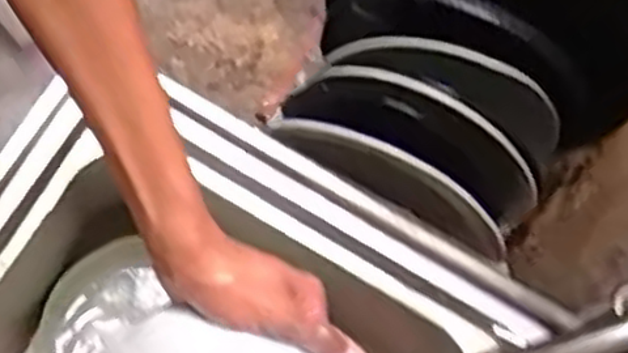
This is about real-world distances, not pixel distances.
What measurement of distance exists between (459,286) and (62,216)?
1.266 feet

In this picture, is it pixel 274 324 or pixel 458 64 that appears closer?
pixel 274 324

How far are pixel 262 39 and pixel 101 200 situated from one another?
0.809 m

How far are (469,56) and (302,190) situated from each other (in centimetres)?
16.0

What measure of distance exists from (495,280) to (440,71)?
0.558 ft

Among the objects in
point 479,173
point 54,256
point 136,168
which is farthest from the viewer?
point 54,256

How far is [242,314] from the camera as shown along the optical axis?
0.491m

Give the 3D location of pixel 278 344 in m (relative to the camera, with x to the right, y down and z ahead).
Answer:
(-0.021, 0.097, 0.492)

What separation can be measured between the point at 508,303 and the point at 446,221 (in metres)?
0.094

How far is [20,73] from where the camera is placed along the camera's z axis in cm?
149.7

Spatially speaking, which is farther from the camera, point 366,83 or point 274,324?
point 366,83

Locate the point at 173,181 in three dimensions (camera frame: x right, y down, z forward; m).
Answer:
(-0.079, 0.002, 0.478)

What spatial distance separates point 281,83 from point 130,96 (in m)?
1.116

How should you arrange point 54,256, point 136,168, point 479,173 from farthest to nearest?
point 54,256 > point 479,173 > point 136,168

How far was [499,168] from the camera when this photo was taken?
684 mm

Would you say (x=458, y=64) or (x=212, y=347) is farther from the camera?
(x=458, y=64)

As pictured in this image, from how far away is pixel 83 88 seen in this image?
466 mm

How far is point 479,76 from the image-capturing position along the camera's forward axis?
69.4cm

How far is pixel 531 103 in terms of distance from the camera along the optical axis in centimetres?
69.4

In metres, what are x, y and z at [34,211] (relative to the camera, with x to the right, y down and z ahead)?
(-0.228, 0.027, 0.678)

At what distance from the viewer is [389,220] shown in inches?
28.43

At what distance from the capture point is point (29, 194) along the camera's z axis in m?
0.678

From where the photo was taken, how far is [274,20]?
1.621 metres
